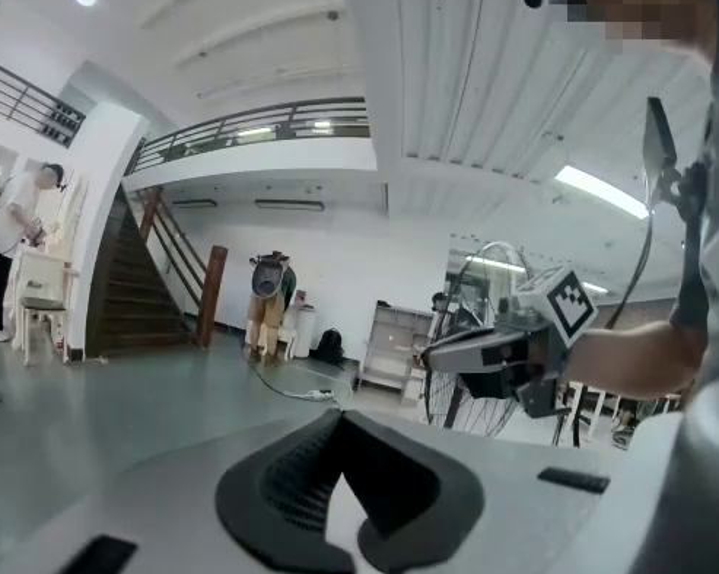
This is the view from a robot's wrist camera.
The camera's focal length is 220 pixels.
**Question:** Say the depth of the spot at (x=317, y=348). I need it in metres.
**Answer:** 3.32 m.

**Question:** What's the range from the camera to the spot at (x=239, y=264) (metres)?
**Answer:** 3.73 m.

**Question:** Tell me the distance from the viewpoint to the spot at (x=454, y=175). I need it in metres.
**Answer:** 2.19 m.

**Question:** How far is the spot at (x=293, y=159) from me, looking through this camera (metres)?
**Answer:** 2.42 m.

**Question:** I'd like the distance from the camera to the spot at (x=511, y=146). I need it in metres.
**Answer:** 1.72 m.

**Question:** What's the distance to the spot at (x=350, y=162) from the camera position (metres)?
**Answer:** 2.31 m.

